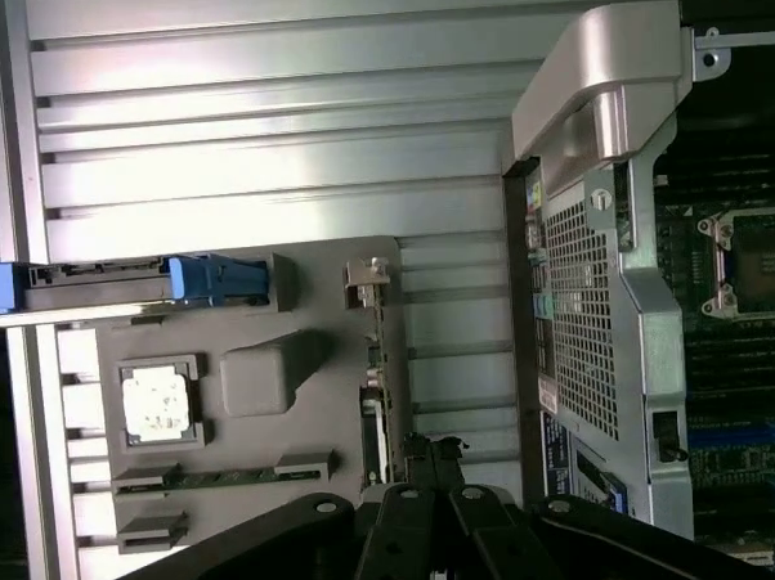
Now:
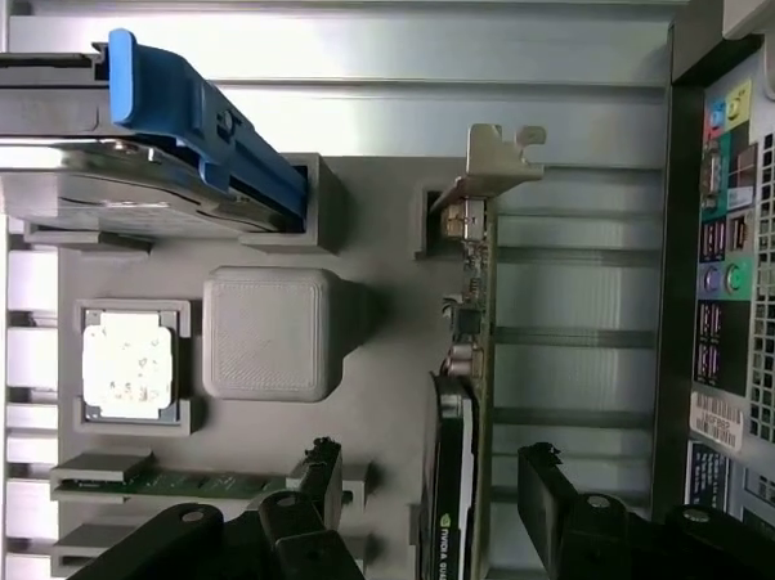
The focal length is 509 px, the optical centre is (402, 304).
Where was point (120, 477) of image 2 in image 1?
[160, 481]
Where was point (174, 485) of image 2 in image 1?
[197, 482]
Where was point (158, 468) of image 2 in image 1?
[183, 473]
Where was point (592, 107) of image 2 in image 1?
[457, 192]
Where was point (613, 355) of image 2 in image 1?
[488, 358]
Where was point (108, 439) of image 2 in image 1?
[146, 456]
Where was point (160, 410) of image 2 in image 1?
[182, 432]
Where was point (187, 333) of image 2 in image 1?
[195, 377]
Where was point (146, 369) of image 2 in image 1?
[169, 405]
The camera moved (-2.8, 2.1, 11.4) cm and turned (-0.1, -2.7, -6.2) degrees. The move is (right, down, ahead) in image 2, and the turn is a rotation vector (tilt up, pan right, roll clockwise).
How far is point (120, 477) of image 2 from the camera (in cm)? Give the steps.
In image 1: (160, 481)
Lens distortion: small
Corrected for the turn = (160, 481) rotated by (0.1, 2.7, 6.2) degrees = (172, 451)
Parallax in x = 172 − 120 = 52 px
Pixels from centre = 172 − 402 = -230 px
Depth = (focal length × move right − pixels from centre × move ahead) ÷ parallax = (509 × (-2.8) − (-230) × 11.4) ÷ 52 = (-1425.2 − (-2622)) ÷ 52 = 1196.8 ÷ 52 = 23.0 cm
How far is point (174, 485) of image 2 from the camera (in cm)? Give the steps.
In image 1: (197, 482)
Lens distortion: small
Corrected for the turn = (197, 482) rotated by (0.1, 2.7, 6.2) degrees = (207, 456)
Parallax in x = 207 − 174 = 33 px
Pixels from centre = 207 − 402 = -195 px
Depth = (focal length × move right − pixels from centre × move ahead) ÷ parallax = (509 × (-2.8) − (-195) × 11.4) ÷ 33 = (-1425.2 − (-2223)) ÷ 33 = 797.8 ÷ 33 = 24.2 cm
